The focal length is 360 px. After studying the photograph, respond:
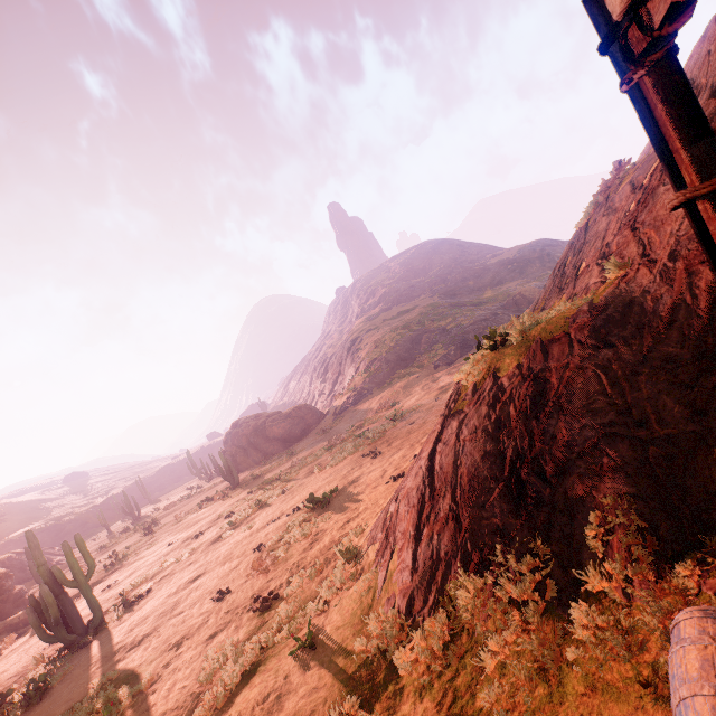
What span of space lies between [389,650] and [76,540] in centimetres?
1254

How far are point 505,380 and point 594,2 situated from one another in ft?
15.3

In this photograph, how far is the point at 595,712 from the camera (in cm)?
304

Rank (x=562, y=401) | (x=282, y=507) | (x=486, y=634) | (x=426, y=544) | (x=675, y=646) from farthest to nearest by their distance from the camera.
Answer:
1. (x=282, y=507)
2. (x=426, y=544)
3. (x=562, y=401)
4. (x=486, y=634)
5. (x=675, y=646)

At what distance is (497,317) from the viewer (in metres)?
39.4

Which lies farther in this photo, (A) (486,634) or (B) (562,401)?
(B) (562,401)

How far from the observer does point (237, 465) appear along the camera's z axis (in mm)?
36125

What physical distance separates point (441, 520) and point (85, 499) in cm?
8459

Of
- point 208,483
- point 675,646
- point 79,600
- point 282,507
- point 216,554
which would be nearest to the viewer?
point 675,646

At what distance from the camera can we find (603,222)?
28.5ft

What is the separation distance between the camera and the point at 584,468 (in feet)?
14.8

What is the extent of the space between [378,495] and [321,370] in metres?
52.7

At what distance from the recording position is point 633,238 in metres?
5.93

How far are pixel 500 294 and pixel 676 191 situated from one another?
162ft

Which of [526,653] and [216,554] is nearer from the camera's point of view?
[526,653]

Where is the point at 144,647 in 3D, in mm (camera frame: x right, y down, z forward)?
(-5218, 7081, 8766)

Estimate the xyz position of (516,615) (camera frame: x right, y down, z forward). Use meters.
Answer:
(1.84, 3.00, 4.16)

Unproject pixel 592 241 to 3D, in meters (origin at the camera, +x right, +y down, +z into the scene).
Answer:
(5.71, -2.85, 8.72)

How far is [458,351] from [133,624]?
31.2m

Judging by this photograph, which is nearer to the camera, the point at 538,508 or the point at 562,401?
the point at 538,508

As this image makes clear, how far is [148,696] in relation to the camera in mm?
6734

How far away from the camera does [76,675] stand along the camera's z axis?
30.0 feet

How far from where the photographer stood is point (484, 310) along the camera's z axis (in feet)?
138
